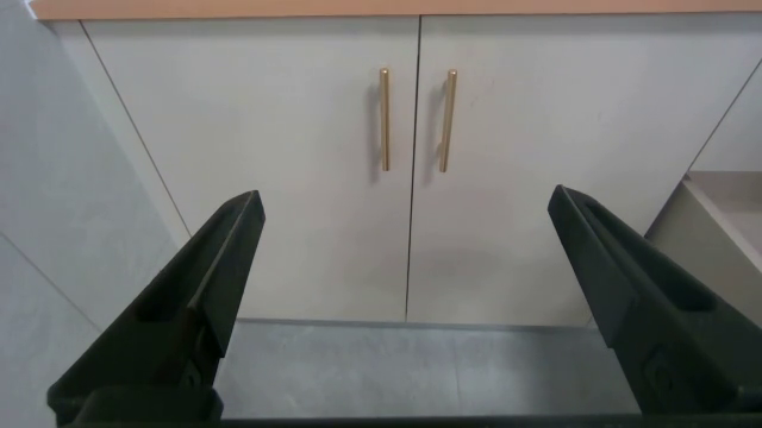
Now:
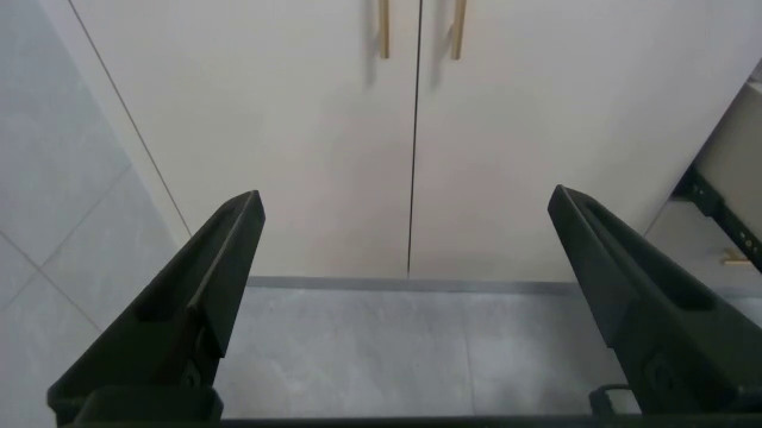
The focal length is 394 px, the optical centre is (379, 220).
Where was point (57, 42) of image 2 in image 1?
[116, 150]
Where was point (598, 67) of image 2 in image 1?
[562, 170]
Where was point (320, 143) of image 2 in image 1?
[331, 221]
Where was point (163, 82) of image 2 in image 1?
[200, 177]
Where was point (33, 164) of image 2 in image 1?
[99, 254]
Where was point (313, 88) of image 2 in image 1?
[326, 183]
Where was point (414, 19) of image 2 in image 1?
[410, 137]
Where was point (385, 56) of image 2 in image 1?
[386, 165]
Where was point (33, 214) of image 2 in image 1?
[99, 294]
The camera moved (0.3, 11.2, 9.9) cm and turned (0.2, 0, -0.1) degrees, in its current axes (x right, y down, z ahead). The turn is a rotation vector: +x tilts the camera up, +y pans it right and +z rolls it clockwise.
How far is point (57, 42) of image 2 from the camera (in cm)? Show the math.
Match in image 1: (116, 150)
Lens distortion: small
With the camera's turn undone = (116, 150) rotated by (-0.2, 0, 0.1) degrees = (116, 151)
Shift in y = 151 − 42 = 109 px
Pixels from centre = 151 − 220 = -69 px
Depth = (focal length × move down − pixels from centre × move ahead) / shift = (394 × 11.2 − (-69) × 9.9) / 109 = (4412.8 − (-683.1)) / 109 = 5095.9 / 109 = 46.8 cm
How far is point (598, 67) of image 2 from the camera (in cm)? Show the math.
Match in image 1: (562, 170)
Lens distortion: small
With the camera's turn undone = (562, 170) rotated by (-0.2, 0, 0.1) degrees = (562, 172)
Shift in y = 172 − 67 = 105 px
Pixels from centre = 172 − 220 = -48 px
Depth = (focal length × move down − pixels from centre × move ahead) / shift = (394 × 11.2 − (-48) × 9.9) / 105 = (4412.8 − (-475.2)) / 105 = 4888 / 105 = 46.6 cm
